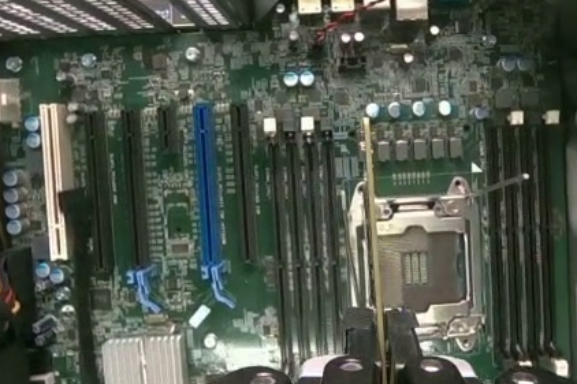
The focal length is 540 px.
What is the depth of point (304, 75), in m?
0.30
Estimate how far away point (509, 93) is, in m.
0.31
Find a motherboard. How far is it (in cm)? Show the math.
Pixel: (186, 168)
Edges: (30, 245), (562, 161)
Size in the image = sqrt((562 - 30)^2 + (245 - 161)^2) = 539 px
Actual size: about 31.0 cm
Depth = focal length * actual size / size in the image = 540 * 31.0 / 539 = 31.1 cm
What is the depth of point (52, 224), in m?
0.29
